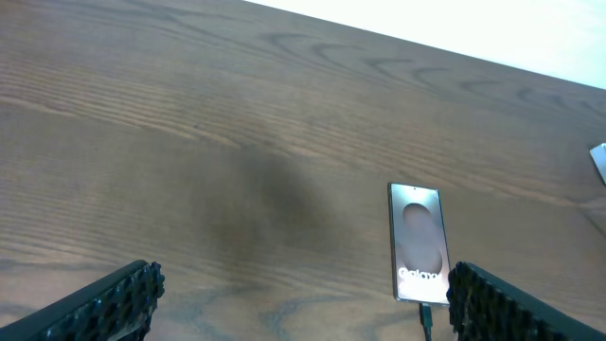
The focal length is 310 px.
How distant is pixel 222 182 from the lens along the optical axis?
40.2cm

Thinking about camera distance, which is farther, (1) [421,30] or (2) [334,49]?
(1) [421,30]

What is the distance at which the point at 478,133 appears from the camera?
0.550 meters

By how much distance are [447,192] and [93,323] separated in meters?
0.478

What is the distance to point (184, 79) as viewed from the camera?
47.4cm

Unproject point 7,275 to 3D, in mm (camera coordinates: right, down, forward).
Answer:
(-297, 104, 304)

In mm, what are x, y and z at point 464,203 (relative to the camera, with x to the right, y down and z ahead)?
(241, 49, 465)

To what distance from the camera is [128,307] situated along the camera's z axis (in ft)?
0.275

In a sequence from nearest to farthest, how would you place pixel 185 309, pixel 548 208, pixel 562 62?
pixel 185 309 → pixel 548 208 → pixel 562 62

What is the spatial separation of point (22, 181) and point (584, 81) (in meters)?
1.059

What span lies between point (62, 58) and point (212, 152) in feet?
0.891

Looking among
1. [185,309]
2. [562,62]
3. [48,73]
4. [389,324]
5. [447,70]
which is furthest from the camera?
[562,62]

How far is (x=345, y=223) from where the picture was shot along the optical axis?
0.408 m

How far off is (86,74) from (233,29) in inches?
9.70

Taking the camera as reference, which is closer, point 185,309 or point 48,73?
point 185,309

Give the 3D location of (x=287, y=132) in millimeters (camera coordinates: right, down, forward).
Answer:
(-27, -58, 463)

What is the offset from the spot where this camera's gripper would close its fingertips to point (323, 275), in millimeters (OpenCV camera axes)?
(22, 91, 273)

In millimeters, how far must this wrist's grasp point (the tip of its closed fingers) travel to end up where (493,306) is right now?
52

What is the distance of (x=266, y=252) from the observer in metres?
0.368

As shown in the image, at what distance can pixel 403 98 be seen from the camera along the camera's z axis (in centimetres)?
55.5

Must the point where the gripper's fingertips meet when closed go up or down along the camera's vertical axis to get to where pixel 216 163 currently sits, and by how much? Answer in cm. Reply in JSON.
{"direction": "up", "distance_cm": 4.3}

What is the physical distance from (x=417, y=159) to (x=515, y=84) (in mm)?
353

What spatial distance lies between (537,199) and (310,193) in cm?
38.2

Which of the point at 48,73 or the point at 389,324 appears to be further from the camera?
the point at 48,73

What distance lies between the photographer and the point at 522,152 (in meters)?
0.549

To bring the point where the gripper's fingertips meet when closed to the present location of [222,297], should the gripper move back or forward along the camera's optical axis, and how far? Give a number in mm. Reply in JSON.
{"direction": "forward", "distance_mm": 238}

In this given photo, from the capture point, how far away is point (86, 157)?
1.247ft
